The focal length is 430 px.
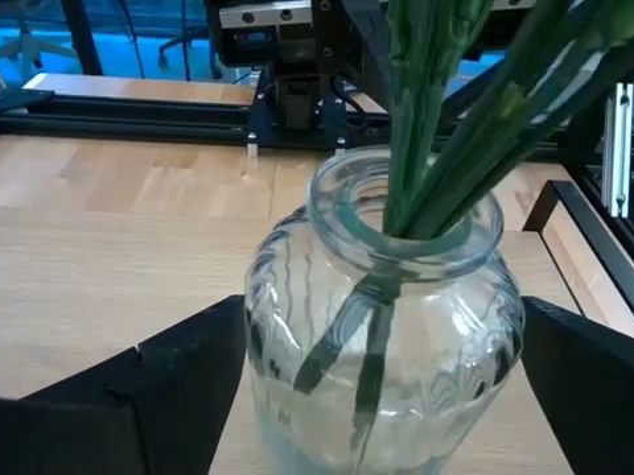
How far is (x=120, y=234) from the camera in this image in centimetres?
20.6

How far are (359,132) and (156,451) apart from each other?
518mm

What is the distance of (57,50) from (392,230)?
2.78m

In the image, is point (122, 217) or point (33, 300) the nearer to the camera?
point (33, 300)

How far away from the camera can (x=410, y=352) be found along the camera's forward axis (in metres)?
0.08

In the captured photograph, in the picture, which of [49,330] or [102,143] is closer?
[49,330]

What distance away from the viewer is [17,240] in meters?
0.20

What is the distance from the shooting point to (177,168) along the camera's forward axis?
49.7 cm

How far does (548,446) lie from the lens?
0.14m

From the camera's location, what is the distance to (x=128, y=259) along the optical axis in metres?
0.19

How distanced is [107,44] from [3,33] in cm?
48.8

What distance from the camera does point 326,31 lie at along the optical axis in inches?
8.83

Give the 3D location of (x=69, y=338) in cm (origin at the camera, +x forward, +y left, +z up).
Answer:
(16.3, 9.4, -3.8)

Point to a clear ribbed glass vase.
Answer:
[385,350]

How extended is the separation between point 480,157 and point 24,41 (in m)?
2.89

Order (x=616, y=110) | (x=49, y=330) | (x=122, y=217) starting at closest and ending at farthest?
(x=49, y=330) < (x=122, y=217) < (x=616, y=110)

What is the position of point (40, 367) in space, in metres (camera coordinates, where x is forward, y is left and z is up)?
(0.154, 0.099, -0.047)

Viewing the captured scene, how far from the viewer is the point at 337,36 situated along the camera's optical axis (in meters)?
0.22
